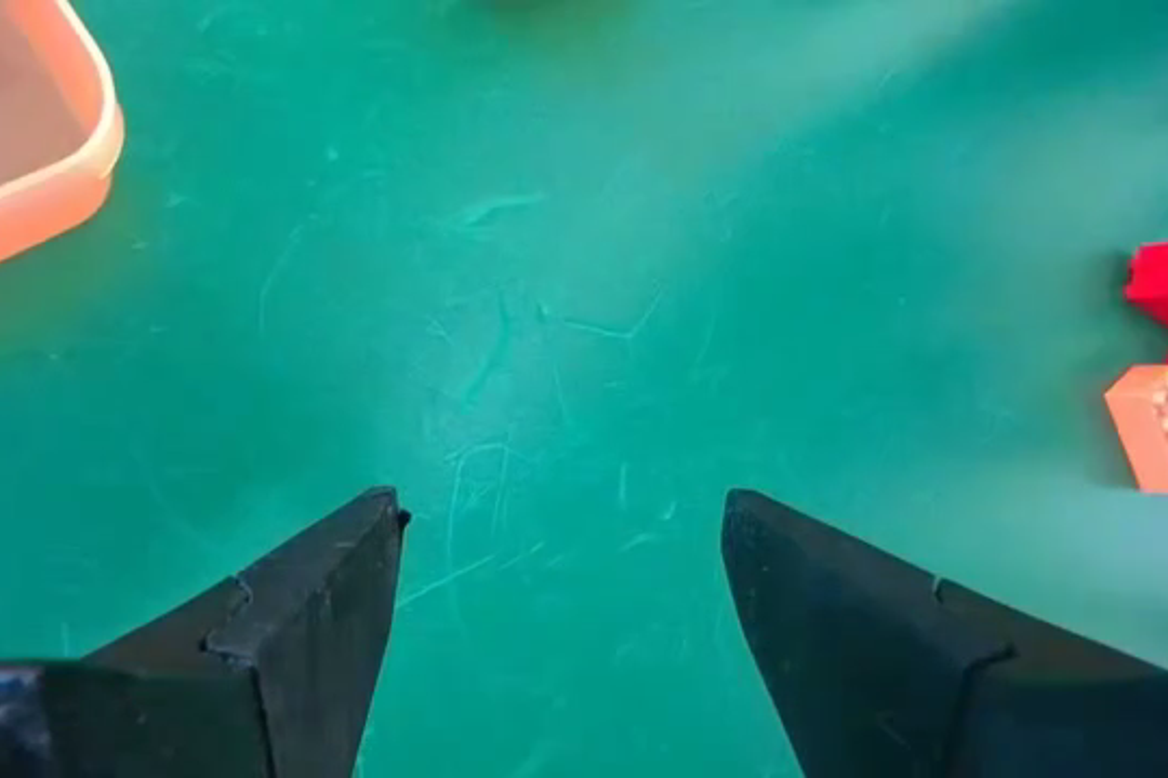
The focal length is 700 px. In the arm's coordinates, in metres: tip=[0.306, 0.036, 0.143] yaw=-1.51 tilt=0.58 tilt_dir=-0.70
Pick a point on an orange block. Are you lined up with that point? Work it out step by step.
Orange block: at (1147, 398)
Where the gripper would land: (357, 474)
Gap right in the picture ≈ 0.422 m
Gap up in the picture ≈ 0.032 m
Picture right, in the arm's axes = (cos(yaw), sin(yaw)) = (cos(-1.51), sin(-1.51)) = (0.061, -0.998)
Picture up, in the arm's axes = (-sin(yaw), cos(yaw)) = (0.998, 0.061)
Move = gap right * picture right + gap up * picture up = 0.422 * (0.061, -0.998) + 0.032 * (0.998, 0.061) = (0.058, -0.419) m
Target = tip + move = (0.306, 0.036) + (0.058, -0.419) = (0.364, -0.383) m
Length of the move = sqrt(0.058^2 + (-0.419)^2) = 0.423 m
Lined up (within 0.02 m)? 0.423 >= 0.02, so no
